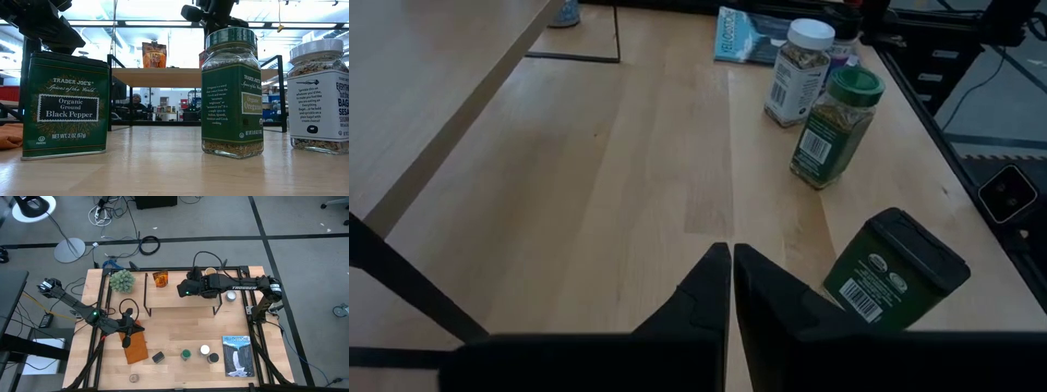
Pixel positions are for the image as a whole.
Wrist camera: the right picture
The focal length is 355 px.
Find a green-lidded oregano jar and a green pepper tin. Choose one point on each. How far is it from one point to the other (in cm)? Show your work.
Green-lidded oregano jar: pixel (837, 124), depth ≈ 29.6 cm
Green pepper tin: pixel (894, 267), depth ≈ 21.1 cm
Difference across the image ≈ 10.4 cm
Depth difference = 29.6 - 21.1 = 8.5 cm
Distance = √(difference across the image² + depth difference²) = √(10.4² + 8.5²) = 13.4 cm
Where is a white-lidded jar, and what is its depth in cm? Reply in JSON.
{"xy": [798, 71], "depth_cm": 36.1}
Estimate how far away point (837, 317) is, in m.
0.062
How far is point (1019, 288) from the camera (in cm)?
29.1
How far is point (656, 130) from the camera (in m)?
0.390
